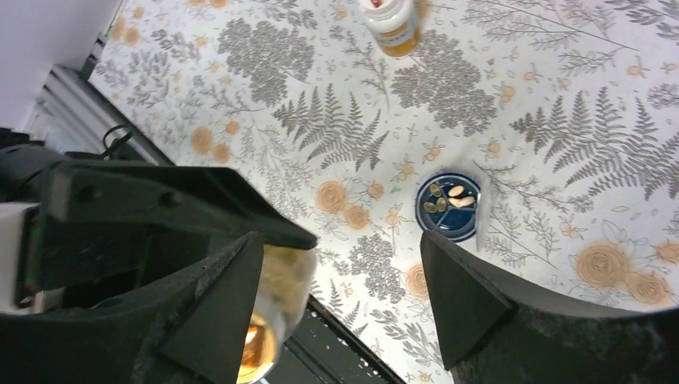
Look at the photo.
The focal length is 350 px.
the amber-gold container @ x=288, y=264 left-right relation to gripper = left
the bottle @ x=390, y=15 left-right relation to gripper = right
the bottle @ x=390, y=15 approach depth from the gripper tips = 243 mm
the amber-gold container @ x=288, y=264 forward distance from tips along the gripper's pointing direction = 7 mm
